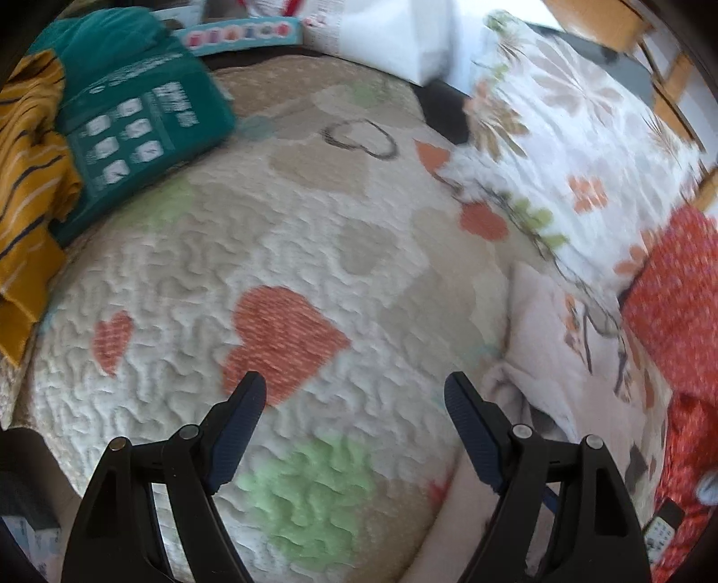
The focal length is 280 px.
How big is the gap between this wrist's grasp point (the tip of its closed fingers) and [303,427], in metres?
0.062

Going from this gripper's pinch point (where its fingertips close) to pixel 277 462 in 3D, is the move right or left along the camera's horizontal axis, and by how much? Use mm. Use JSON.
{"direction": "left", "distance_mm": 47}

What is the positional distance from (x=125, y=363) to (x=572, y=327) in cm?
48.7

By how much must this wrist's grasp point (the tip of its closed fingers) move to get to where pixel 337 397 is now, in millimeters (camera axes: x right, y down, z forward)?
(-12, 30, 45)

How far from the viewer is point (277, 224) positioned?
22.7cm

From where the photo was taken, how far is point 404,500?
0.151 meters

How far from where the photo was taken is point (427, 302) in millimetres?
245

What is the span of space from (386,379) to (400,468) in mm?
68

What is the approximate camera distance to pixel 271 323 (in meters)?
0.187

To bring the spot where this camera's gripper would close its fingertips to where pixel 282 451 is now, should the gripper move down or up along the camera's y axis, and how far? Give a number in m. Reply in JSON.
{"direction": "down", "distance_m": 0.058}

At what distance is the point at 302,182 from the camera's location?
0.261 meters

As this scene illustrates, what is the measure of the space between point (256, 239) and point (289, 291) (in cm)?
5.5

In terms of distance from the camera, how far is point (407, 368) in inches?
8.17

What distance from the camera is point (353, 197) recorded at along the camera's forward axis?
27.5cm

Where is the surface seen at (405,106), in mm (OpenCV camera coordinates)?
(103, -398, 460)

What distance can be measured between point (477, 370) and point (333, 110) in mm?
413

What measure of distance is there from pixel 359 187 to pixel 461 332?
0.611 feet

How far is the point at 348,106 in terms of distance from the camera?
384 mm

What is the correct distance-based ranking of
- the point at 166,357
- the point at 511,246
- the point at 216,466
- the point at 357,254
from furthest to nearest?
the point at 511,246
the point at 357,254
the point at 166,357
the point at 216,466

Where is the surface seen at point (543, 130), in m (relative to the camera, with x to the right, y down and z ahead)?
(0.288, -0.260, 0.290)

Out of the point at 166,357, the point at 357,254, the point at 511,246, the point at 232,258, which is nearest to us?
the point at 166,357

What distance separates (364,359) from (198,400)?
0.392 ft

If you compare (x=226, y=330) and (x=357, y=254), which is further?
(x=357, y=254)

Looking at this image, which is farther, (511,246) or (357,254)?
(511,246)

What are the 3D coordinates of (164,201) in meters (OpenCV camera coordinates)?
(-0.175, -0.090, 0.196)

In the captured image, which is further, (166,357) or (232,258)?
(232,258)

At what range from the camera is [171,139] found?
0.192m
